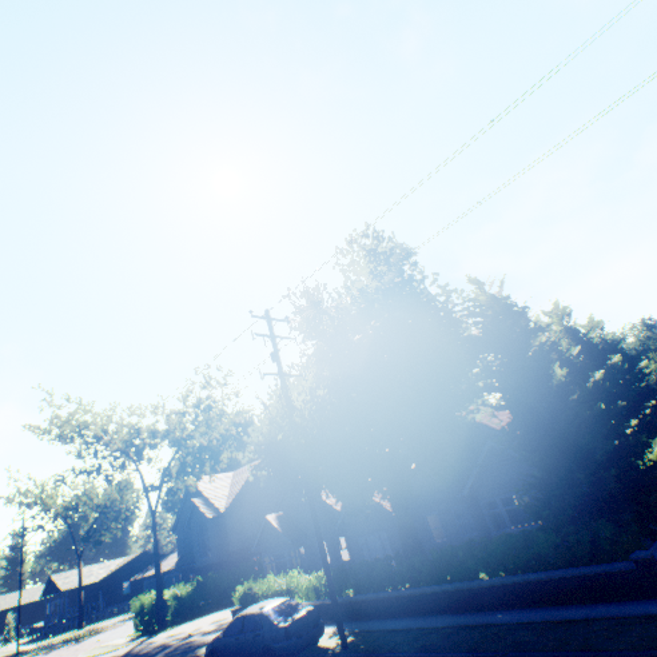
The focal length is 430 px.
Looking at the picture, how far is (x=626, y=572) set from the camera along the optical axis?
450 inches

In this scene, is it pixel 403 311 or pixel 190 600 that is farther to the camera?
pixel 190 600

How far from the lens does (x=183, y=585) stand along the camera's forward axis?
109ft

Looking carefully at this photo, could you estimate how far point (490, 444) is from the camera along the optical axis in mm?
22579

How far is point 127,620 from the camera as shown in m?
44.5

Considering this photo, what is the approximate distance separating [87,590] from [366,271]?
7260 cm

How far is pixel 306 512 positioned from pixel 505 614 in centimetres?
2282

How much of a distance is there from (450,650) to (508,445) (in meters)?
7.06

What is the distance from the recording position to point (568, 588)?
12.3m

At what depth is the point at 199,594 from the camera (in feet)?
110

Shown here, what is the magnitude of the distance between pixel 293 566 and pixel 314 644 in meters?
24.5

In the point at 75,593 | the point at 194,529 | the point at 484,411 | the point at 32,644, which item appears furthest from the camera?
the point at 75,593

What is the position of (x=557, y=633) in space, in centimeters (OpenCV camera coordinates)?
(519, 695, 1036)

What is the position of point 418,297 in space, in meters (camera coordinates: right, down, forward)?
(3.58, -1.24, 17.30)

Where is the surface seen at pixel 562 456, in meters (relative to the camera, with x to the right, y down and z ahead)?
(7.55, 4.13, 14.44)

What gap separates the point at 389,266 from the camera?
53.8ft

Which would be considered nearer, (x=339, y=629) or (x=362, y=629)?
(x=339, y=629)

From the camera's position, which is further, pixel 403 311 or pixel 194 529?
pixel 194 529

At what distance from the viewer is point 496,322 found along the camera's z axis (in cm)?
1682

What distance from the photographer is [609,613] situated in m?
10.7

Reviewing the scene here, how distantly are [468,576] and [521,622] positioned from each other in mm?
2998

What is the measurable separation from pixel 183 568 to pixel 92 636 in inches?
364

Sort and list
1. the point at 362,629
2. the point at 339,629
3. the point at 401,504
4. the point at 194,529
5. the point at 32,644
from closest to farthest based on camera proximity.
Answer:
1. the point at 339,629
2. the point at 362,629
3. the point at 401,504
4. the point at 194,529
5. the point at 32,644
